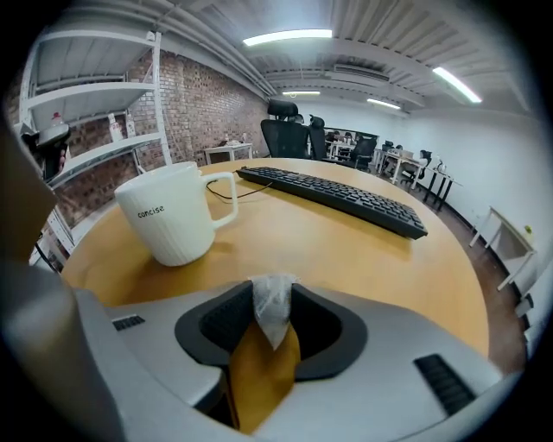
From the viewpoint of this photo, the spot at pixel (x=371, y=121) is 2.9 m away.
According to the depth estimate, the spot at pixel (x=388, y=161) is 2.9 m from the camera.
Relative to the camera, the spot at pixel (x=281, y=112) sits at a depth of 1.0 m.
